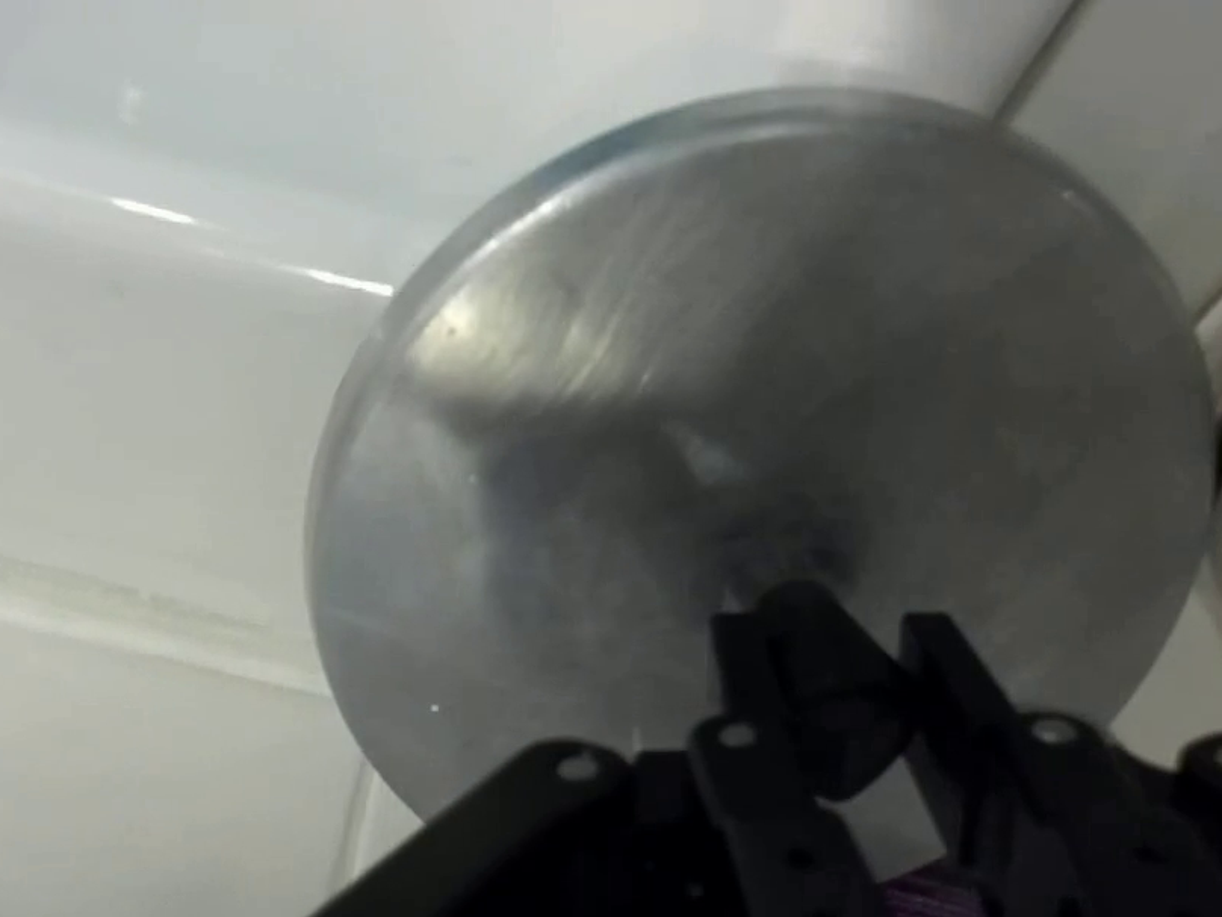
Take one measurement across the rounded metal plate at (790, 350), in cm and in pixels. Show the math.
True size ≈ 13.7 cm
Opposite edges: (313, 493), (1202, 368)
Size in pixels = √((1202 - 313)² + (493 - 368)²) = 898 px
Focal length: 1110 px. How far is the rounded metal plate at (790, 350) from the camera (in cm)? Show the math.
Distance = focal length × true size / size in pixels = 1110 × 13.7 / 898 = 16.9 cm
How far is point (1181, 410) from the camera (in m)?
0.17
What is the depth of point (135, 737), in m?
0.27
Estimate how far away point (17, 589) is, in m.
0.27
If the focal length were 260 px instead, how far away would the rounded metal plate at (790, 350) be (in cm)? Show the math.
Distance = focal length × true size / size in pixels = 260 × 13.7 / 898 = 4.0 cm
